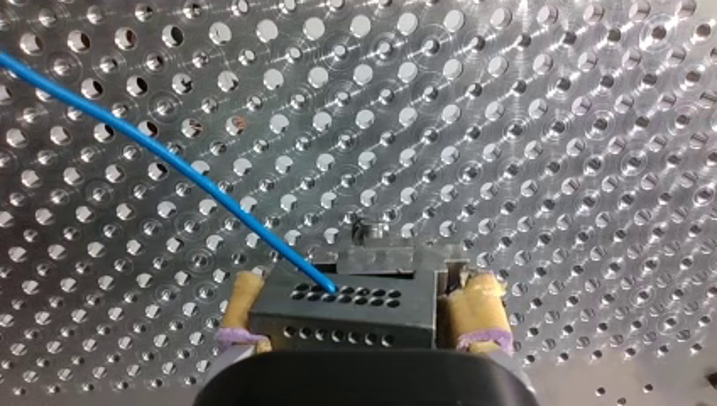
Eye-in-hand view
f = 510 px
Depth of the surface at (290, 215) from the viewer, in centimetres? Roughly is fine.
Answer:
Approximately 25 cm
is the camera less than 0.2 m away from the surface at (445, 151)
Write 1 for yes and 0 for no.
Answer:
0
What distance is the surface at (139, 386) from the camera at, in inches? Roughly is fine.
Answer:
Approximately 12 in
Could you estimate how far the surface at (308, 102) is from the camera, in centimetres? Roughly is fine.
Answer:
Approximately 23 cm
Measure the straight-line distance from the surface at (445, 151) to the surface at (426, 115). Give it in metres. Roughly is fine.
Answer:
Approximately 0.02 m
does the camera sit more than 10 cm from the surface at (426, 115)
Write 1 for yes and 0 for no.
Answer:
1
